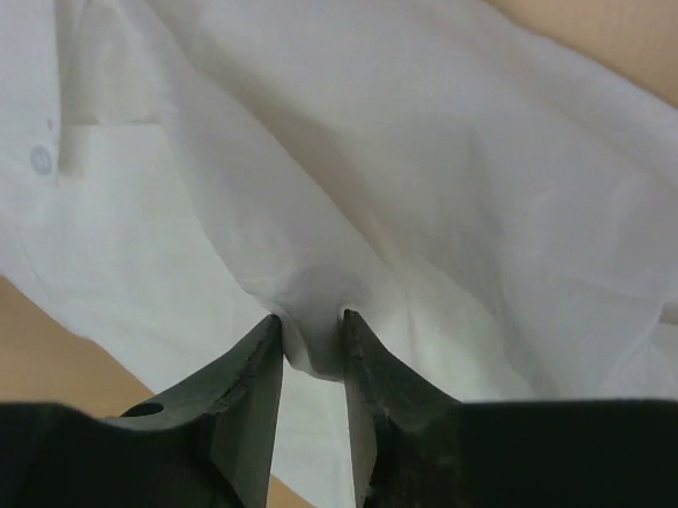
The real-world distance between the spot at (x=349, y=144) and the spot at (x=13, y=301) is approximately 26.5 cm.
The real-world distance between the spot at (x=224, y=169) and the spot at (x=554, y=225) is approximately 11.9 cm.
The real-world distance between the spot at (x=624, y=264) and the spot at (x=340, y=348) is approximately 10.8 cm.
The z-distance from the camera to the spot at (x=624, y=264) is 16.7 cm.
